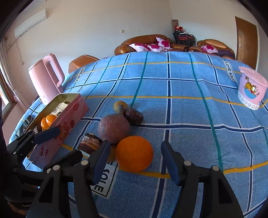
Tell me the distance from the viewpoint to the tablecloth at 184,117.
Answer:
0.162 metres
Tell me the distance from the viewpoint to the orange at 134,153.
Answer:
0.101 metres
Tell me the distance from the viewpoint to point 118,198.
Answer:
0.095 metres
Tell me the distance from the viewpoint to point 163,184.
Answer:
0.099 metres
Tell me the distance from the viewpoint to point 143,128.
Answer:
0.167 metres
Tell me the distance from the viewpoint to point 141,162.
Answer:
0.100 metres
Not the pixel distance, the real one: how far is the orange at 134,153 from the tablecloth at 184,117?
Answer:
0.111 metres
